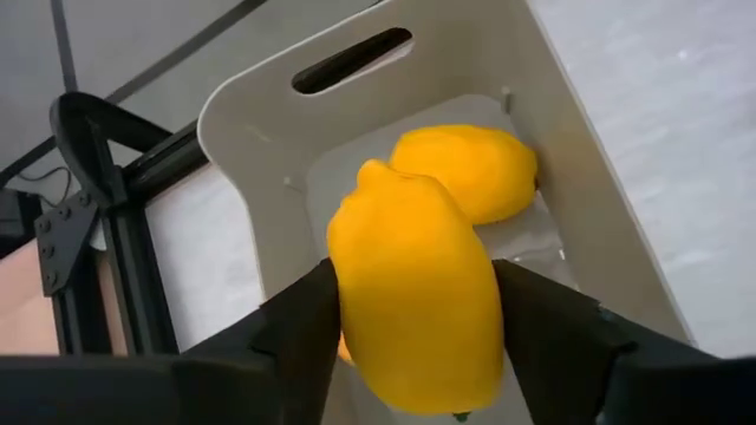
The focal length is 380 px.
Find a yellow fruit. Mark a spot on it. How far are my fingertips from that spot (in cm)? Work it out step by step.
Where the fingertips would meet: pixel (416, 283), depth ~ 11.0 cm
Yellow fruit: pixel (418, 289), depth ~ 8.8 cm
Ahead = object depth - fingertip depth = 8.8 - 11.0 = -2.2 cm
Right of the fingertips ~ -0.2 cm
Down from the fingertips ~ -0.2 cm
Straight-line distance = sqrt(ahead**2 + right**2 + down**2) = sqrt((-2.2)**2 + (-0.2)**2 + (-0.2)**2) = 2.2 cm
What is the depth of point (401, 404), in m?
0.09
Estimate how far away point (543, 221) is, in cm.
19.2
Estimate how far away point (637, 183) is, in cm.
18.4
